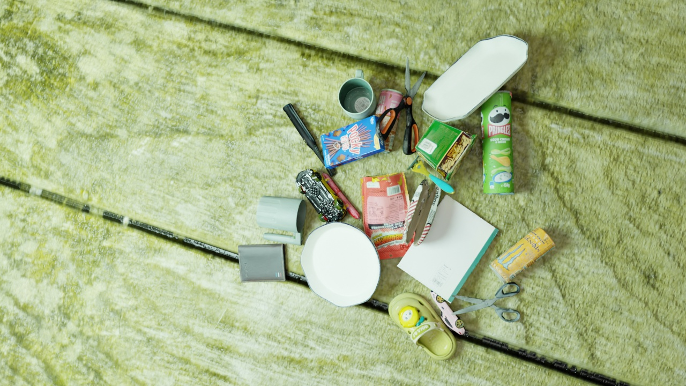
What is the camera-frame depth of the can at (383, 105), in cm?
118.0
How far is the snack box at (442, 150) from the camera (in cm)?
113.2
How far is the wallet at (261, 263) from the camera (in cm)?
124.7
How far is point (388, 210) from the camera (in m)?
1.14
